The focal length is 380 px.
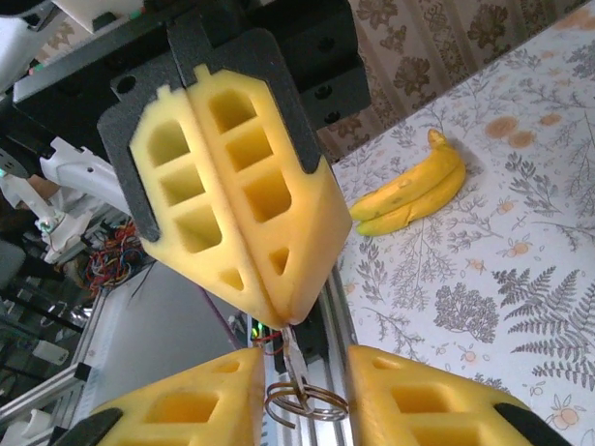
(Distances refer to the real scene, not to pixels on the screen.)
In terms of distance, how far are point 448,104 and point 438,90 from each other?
0.12 m

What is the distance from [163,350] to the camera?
623mm

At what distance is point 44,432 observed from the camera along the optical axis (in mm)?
679

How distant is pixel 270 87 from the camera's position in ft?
0.30

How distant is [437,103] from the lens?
0.60 m

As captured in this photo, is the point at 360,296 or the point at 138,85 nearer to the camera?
the point at 138,85

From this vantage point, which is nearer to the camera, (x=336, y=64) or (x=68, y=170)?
(x=336, y=64)

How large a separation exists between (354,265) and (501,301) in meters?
0.18

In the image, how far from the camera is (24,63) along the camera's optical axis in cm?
26.7

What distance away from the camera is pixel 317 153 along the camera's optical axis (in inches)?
3.47

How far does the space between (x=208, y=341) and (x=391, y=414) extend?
0.56 m

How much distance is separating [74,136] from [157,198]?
0.05m

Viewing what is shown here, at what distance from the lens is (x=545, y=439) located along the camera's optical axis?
5.4 cm

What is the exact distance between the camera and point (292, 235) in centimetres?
8.9

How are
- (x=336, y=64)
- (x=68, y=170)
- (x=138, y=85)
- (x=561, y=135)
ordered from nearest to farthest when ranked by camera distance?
(x=138, y=85)
(x=336, y=64)
(x=68, y=170)
(x=561, y=135)

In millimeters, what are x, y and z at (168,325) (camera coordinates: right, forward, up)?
(-225, 663, -179)

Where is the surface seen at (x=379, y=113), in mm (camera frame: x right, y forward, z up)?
(154, 705, 205)
